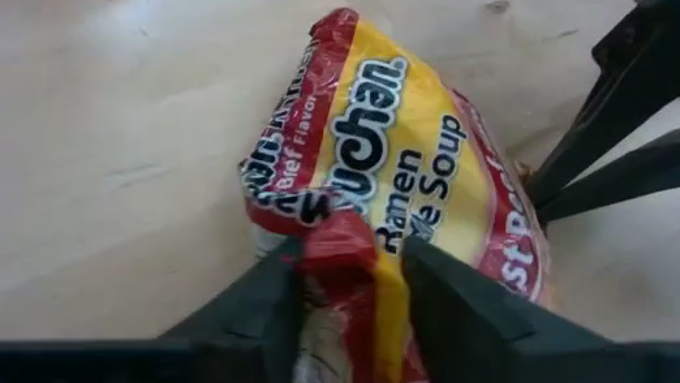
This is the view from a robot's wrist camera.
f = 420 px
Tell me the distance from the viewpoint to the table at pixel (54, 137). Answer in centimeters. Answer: About 13.4 cm
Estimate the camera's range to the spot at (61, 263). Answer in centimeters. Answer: About 12.2 cm
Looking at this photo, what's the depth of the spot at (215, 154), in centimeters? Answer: About 14.9 cm
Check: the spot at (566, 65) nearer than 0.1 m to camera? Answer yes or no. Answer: No
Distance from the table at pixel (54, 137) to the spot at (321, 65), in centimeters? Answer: About 9.1 cm
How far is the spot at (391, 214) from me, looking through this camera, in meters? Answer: About 0.115 m
